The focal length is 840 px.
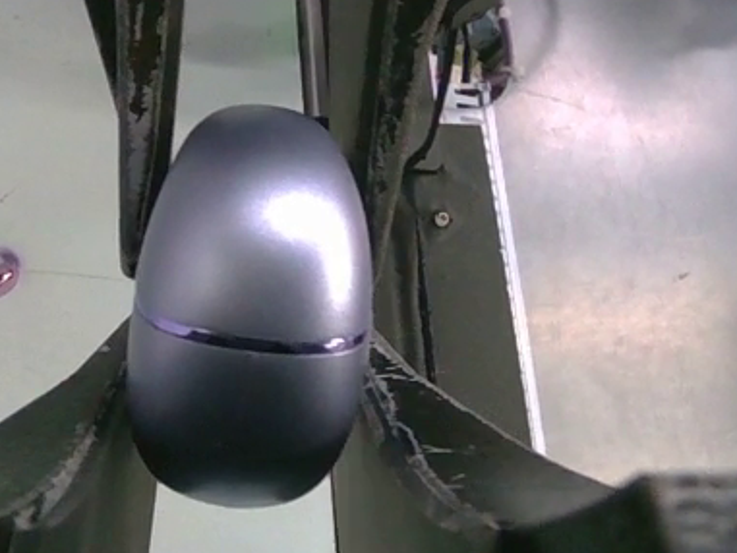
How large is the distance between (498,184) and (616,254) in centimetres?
9.4

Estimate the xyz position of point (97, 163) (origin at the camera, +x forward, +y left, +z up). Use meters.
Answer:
(0.442, 0.149, 0.062)

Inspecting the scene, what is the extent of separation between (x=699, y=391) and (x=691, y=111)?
216mm

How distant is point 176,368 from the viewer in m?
0.095

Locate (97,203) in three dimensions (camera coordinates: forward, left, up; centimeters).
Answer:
(43.6, 14.7, 3.9)

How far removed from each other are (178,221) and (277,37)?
445 mm

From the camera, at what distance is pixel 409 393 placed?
0.339 feet

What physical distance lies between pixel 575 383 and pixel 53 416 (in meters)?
0.469

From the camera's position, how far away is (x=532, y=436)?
19.90 inches

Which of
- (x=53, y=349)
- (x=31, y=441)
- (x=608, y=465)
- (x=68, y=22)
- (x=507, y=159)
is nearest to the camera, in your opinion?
(x=31, y=441)

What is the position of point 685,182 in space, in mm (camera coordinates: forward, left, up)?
(624, -224, 68)

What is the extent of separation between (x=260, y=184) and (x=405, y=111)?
0.032 metres

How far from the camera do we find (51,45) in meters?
0.449

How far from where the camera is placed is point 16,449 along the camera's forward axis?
0.269ft

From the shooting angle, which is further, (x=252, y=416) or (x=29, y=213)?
(x=29, y=213)

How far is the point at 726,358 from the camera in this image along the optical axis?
0.588 metres

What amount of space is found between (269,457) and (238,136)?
3.9 cm

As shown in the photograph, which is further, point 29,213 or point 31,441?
point 29,213

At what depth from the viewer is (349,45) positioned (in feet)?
0.427

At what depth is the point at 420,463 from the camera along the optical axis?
8.3 centimetres

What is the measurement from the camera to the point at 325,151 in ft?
0.348

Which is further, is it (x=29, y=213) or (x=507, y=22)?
(x=507, y=22)

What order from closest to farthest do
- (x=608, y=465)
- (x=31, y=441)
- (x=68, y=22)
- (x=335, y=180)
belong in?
(x=31, y=441), (x=335, y=180), (x=68, y=22), (x=608, y=465)
